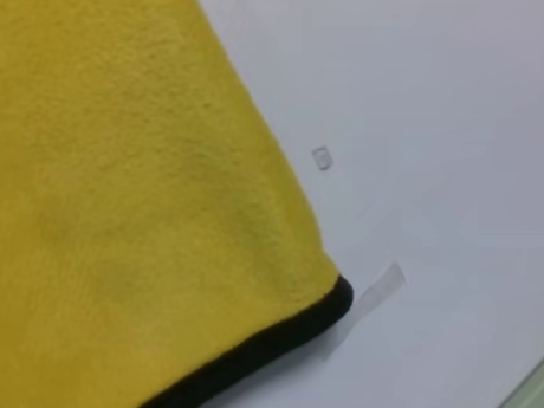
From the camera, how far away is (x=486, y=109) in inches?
10.00

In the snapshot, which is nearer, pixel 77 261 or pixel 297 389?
pixel 77 261

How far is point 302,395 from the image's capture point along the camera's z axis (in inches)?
9.24

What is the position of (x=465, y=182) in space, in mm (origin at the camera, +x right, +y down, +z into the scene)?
(67, -7, 252)

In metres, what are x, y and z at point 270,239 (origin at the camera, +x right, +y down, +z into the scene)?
(0.000, 0.010, 0.193)

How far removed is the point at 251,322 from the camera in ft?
0.639

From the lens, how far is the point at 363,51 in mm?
238

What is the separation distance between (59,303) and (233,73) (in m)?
0.078

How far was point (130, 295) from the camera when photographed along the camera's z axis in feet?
0.643

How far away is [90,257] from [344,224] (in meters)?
0.085

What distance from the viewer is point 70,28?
19.2 centimetres

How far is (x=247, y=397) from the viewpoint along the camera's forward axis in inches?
8.99

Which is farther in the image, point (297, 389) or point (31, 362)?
point (297, 389)

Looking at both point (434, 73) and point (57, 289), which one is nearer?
point (57, 289)

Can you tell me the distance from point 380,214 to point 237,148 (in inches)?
2.79

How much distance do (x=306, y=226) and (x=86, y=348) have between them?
68 millimetres

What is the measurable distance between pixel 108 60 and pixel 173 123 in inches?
0.93

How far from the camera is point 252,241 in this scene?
0.637 feet

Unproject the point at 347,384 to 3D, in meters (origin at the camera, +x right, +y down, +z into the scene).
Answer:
(0.025, 0.060, 0.240)

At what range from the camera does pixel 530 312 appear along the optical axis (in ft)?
0.862

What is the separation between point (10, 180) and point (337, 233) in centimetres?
10.3
